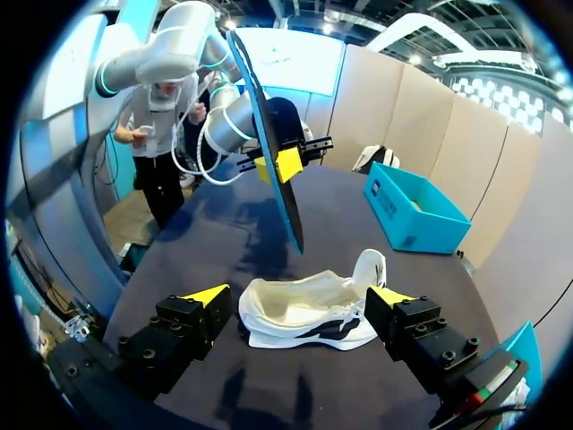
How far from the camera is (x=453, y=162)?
1.635 meters

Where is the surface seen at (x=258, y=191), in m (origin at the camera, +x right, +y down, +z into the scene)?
(-0.142, -0.101, 0.638)

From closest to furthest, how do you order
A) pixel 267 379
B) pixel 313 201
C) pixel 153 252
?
pixel 267 379 < pixel 153 252 < pixel 313 201

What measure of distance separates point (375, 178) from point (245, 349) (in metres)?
0.674

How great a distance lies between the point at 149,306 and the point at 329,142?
41.8cm

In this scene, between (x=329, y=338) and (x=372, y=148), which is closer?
(x=329, y=338)

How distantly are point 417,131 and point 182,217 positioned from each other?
234.4cm

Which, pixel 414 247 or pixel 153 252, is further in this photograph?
pixel 414 247

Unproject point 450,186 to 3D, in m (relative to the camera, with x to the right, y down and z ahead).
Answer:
(1.858, -0.413, 1.740)

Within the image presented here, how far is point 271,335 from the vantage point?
0.230 meters

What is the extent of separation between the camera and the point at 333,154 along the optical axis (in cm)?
200.7

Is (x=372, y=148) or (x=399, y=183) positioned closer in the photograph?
(x=399, y=183)

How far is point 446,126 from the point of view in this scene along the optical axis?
1.590m

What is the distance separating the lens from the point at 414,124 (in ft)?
5.454

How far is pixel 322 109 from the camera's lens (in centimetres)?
169.6

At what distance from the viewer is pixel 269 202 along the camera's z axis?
1.924ft

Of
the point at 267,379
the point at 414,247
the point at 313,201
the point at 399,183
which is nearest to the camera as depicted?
the point at 267,379

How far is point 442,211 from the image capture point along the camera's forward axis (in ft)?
1.934

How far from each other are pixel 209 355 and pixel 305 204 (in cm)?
50.5

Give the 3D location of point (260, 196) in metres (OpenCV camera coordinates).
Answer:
(-0.127, -0.079, 0.612)

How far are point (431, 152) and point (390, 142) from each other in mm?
619

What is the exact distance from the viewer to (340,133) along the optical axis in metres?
1.850

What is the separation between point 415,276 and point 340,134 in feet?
5.915
